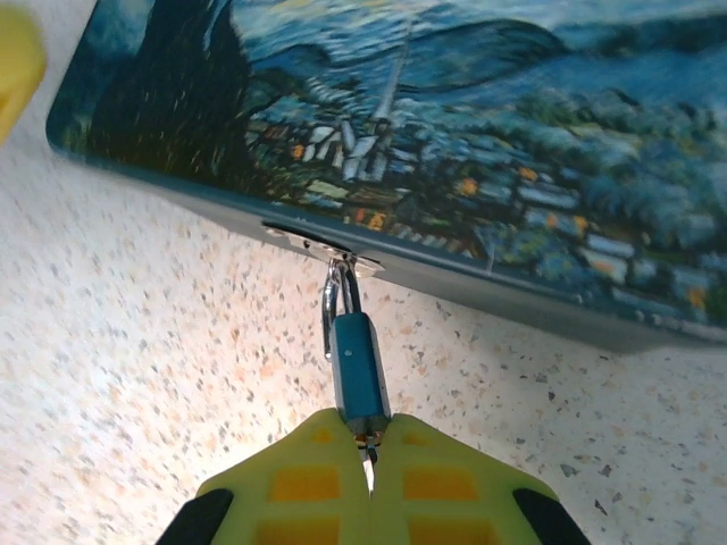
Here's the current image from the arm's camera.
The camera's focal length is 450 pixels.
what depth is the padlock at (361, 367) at I'd say 3.5 inches.
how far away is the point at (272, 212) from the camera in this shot It's 3.6 inches away.
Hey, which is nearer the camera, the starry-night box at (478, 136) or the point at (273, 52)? The starry-night box at (478, 136).
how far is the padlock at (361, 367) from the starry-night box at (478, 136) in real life The distance is about 1.9 inches.
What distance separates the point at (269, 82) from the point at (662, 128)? About 3.0 inches apart.
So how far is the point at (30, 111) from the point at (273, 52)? Looks like 9.3 inches.
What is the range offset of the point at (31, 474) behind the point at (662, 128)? Roughly 4.9 inches.
